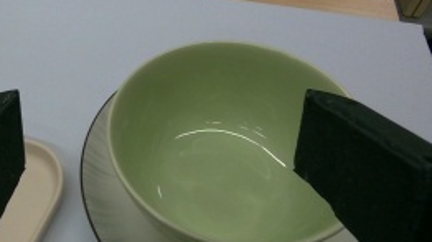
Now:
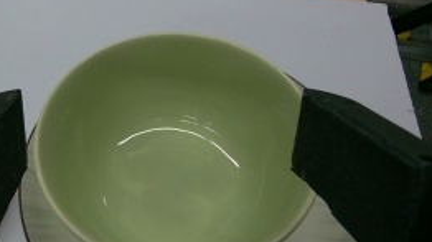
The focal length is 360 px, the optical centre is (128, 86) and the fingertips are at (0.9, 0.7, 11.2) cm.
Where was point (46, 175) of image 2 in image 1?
[118, 162]
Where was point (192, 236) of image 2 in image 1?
[242, 231]
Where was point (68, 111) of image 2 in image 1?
[131, 108]
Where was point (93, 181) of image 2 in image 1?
[148, 175]
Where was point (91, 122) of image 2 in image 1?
[149, 120]
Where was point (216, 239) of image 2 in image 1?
[267, 235]
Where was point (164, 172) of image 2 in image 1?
[214, 170]
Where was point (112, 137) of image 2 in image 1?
[166, 136]
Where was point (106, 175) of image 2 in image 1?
[159, 170]
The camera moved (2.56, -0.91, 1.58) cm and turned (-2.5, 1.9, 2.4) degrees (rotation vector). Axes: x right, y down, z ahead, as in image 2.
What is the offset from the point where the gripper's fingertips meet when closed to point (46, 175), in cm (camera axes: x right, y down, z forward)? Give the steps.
Match in image 1: (118, 162)
Lens distortion: small
With the camera's turn undone = (118, 162) rotated by (2.5, -1.9, -2.4) degrees = (109, 146)
Parallax in x = 109 - 46 = 63 px
Pixels from centre = 109 - 128 = -19 px
Depth = (focal length * move right - pixels from centre * move ahead) / parallax = (360 * 2.56 - (-19) * 1.58) / 63 = (921.6 - (-30.02)) / 63 = 951.62 / 63 = 15.1 cm
Right of the camera = (x - centre x) * depth / focal length = (46 - 128) * 15.1 / 360 = -3.4 cm
Down from the camera = (y - centre y) * depth / focal length = (175 - 86) * 15.1 / 360 = 3.7 cm
From the fingertips = (right, down, depth) - fingertips = (-3.4, 3.7, 15.1) - (0.9, 0.7, 11.2) = (-4.3, 3.0, 3.9) cm
If I closed now, would that point be between the fingertips? no
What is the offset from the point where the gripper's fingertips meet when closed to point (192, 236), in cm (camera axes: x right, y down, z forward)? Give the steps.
Match in image 1: (242, 231)
Lens distortion: small
With the camera's turn undone = (242, 231) rotated by (2.5, -1.9, -2.4) degrees = (233, 207)
Parallax in x = 233 - 192 = 41 px
Pixels from centre = 233 - 128 = 105 px
Depth = (focal length * move right - pixels from centre * move ahead) / parallax = (360 * 2.56 - 105 * 1.58) / 41 = (921.6 - 165.9) / 41 = 755.7 / 41 = 18.4 cm
Right of the camera = (x - centre x) * depth / focal length = (192 - 128) * 18.4 / 360 = 3.3 cm
Down from the camera = (y - centre y) * depth / focal length = (236 - 86) * 18.4 / 360 = 7.7 cm
From the fingertips = (right, down, depth) - fingertips = (3.3, 7.7, 18.4) - (0.9, 0.7, 11.2) = (2.4, 7.0, 7.2) cm
If I closed now, would that point be between the fingertips? no
